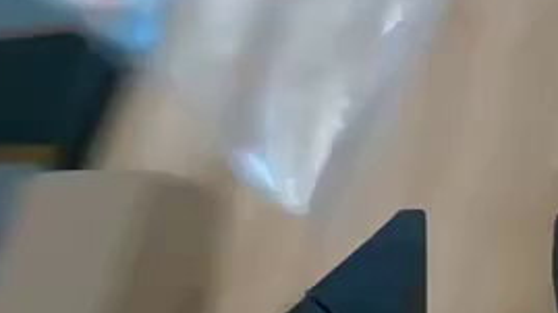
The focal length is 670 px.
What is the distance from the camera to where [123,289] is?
13.25 inches

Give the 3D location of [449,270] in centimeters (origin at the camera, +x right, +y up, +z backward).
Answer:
(7.4, -5.0, -28.8)

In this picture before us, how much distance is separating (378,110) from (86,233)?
15.9 cm

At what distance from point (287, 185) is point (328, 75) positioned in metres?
0.068

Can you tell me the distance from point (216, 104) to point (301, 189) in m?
0.103

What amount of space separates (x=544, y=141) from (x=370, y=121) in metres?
0.099

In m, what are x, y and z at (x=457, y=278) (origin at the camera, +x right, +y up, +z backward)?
(0.077, -0.053, -0.284)

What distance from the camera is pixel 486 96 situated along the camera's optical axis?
31.4 centimetres

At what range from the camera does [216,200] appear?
0.381 m

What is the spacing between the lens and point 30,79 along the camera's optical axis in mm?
2400

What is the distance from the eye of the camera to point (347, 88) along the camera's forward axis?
375mm

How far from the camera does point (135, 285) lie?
34.1cm

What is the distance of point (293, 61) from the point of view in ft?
1.354

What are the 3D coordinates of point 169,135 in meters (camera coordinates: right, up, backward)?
(-0.066, 0.014, -0.453)

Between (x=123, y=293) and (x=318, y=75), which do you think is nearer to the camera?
(x=123, y=293)

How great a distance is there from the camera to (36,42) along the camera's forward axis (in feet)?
8.233

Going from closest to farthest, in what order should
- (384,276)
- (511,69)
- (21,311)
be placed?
(384,276) → (511,69) → (21,311)

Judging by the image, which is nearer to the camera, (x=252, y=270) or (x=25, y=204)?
(x=252, y=270)

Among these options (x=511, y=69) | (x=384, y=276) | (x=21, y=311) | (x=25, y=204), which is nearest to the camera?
(x=384, y=276)

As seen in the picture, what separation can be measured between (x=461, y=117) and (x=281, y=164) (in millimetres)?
109

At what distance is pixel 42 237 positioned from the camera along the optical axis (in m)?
0.390

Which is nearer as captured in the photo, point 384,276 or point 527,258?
point 384,276

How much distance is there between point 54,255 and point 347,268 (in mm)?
319
